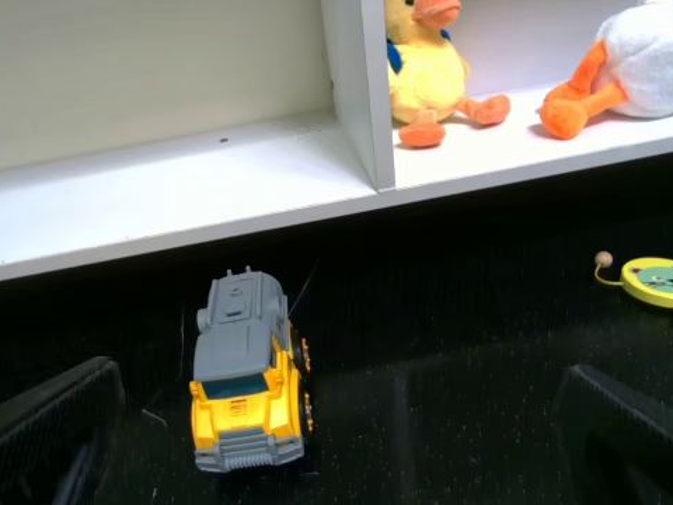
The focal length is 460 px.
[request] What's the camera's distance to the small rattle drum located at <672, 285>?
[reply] 31.8 cm
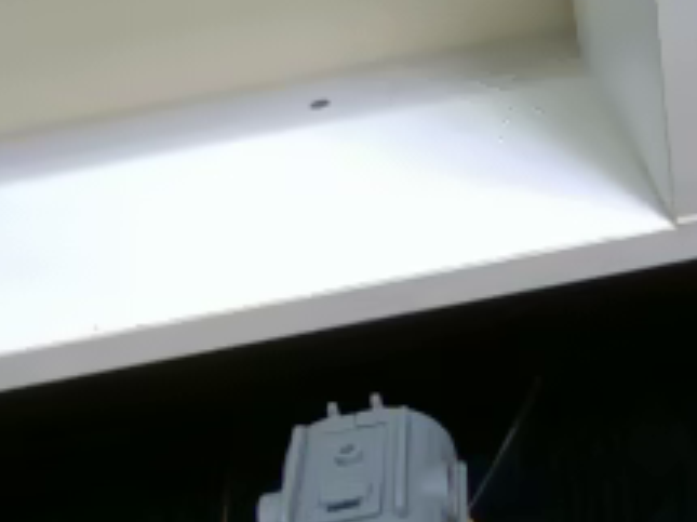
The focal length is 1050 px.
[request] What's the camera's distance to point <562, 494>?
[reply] 34.3 cm
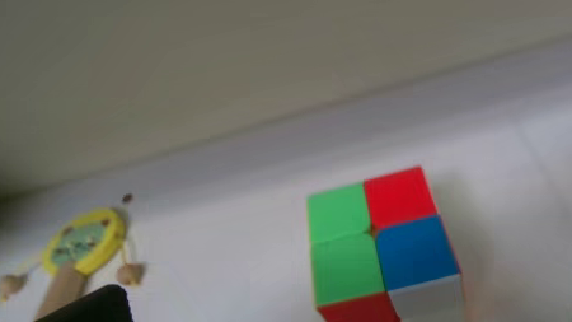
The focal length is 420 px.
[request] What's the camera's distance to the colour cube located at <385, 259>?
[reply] 15.3 cm
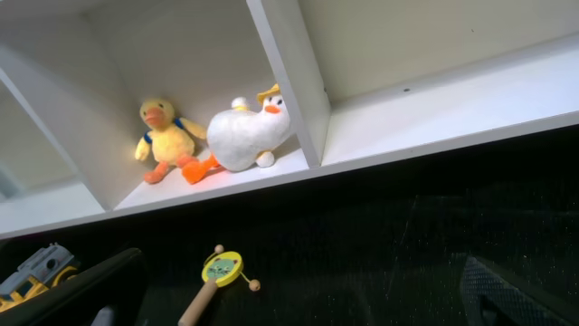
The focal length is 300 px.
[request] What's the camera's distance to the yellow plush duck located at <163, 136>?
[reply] 46.0 cm
